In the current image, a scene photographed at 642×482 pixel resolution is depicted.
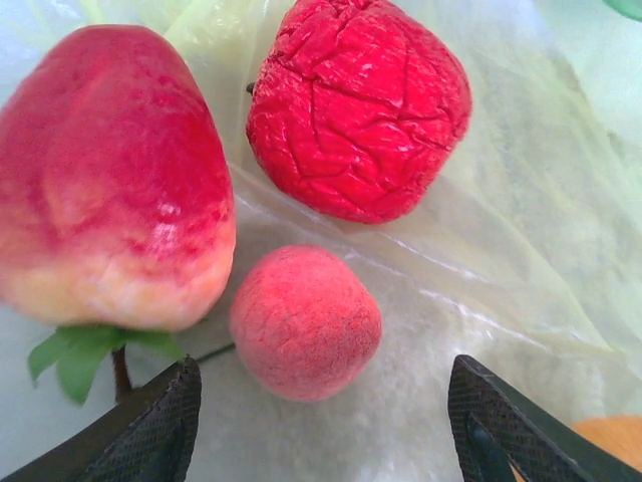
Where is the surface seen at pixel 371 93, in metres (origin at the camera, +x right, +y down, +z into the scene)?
(0.012, -0.036, 0.094)

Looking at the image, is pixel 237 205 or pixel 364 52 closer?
pixel 364 52

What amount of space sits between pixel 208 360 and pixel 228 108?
92mm

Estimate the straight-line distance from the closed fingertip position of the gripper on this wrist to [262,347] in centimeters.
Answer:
1.7

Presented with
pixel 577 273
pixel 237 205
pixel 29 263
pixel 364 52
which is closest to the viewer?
pixel 29 263

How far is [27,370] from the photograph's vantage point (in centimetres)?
10.8

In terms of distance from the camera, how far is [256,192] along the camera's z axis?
14.0 centimetres

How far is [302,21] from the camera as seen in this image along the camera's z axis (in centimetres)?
10.0

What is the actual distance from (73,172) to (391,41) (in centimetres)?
7.6

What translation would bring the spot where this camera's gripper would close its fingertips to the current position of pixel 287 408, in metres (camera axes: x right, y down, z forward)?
(-0.011, 0.018, 0.026)

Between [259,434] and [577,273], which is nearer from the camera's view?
[259,434]

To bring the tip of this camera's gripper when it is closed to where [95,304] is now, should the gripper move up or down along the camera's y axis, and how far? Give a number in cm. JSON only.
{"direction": "up", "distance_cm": 2.0}

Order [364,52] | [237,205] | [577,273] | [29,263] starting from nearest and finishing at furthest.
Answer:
1. [29,263]
2. [364,52]
3. [237,205]
4. [577,273]

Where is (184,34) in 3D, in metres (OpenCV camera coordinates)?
(-0.054, -0.083, 0.155)

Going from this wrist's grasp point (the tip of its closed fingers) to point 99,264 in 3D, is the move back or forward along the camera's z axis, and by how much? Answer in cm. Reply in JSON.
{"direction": "back", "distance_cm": 2.0}

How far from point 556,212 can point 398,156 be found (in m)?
0.114

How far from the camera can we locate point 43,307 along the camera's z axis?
7.9 centimetres

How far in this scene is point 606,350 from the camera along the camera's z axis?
15.7 centimetres

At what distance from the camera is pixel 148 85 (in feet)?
0.279

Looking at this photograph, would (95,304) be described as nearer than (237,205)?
Yes

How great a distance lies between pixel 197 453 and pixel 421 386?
74mm

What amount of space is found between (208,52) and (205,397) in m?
0.128

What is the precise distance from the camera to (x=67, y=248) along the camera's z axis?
0.243ft

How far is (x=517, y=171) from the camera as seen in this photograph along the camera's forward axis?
176 millimetres

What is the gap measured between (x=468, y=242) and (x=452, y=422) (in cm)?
8.1

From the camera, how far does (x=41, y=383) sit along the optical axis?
108 mm

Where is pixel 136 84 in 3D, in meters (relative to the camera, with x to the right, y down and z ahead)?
(-0.040, -0.034, 0.084)
